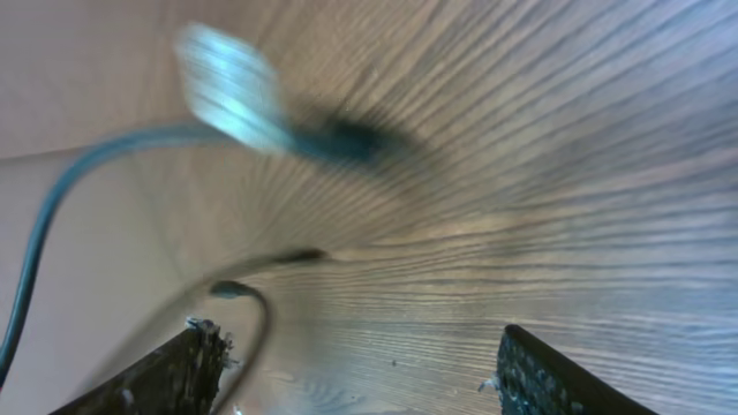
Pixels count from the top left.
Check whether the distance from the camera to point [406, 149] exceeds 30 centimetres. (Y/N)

N

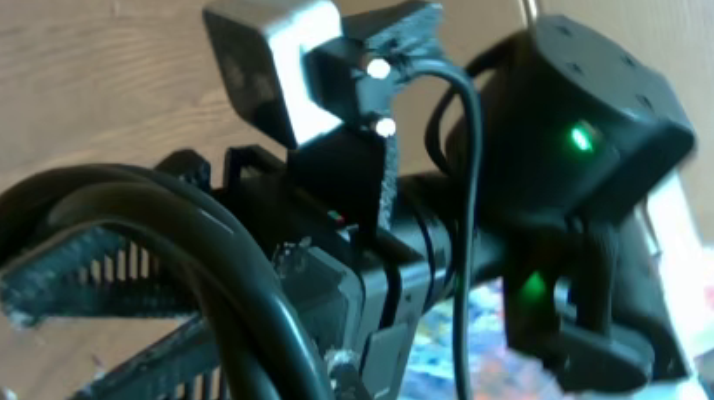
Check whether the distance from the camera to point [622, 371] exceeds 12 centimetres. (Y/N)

Y

